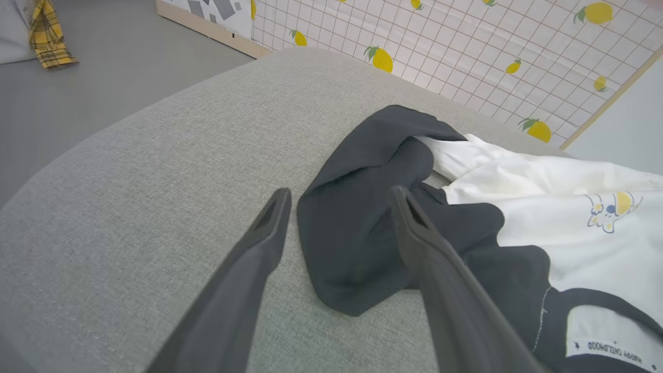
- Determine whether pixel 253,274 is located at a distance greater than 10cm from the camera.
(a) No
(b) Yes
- a
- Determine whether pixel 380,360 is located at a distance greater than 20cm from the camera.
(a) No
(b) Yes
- a
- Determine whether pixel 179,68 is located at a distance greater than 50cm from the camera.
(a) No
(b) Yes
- b
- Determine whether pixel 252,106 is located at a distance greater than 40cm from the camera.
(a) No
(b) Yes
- a
